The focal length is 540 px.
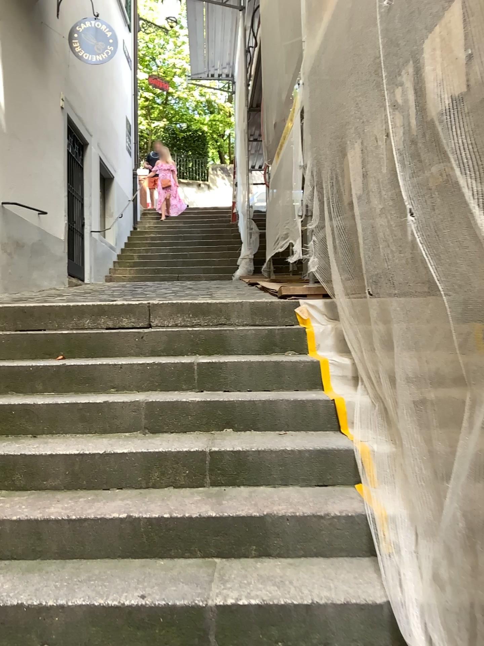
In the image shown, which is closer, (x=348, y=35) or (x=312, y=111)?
(x=348, y=35)

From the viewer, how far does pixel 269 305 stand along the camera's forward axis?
3553mm

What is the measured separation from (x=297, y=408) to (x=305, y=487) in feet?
1.54

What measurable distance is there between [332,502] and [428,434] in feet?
1.55

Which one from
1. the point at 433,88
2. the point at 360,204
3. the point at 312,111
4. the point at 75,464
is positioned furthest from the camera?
the point at 312,111

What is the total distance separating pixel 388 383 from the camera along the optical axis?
220cm

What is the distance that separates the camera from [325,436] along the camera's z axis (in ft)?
7.75

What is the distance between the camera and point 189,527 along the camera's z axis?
76.9 inches

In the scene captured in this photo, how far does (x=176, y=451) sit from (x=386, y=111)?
1.62 metres

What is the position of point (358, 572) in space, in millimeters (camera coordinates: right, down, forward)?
(385, 842, 1802)

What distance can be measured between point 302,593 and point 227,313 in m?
1.97

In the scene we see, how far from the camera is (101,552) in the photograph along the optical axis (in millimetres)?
1950

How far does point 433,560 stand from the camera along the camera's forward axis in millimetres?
1507

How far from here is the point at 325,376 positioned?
9.22 feet

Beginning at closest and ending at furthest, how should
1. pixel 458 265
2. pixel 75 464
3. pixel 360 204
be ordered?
pixel 458 265 < pixel 75 464 < pixel 360 204

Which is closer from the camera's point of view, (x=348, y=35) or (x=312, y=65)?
(x=348, y=35)

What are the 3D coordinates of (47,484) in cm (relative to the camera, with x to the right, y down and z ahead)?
(-81, 68, 223)

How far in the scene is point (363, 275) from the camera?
8.19 ft

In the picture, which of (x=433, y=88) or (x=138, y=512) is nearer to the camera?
(x=433, y=88)

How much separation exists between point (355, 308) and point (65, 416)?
1521 millimetres

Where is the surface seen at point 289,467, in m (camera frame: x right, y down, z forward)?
(0.20, 0.61, 2.25)

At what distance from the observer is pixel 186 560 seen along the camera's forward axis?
192 centimetres

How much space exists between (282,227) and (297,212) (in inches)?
18.6
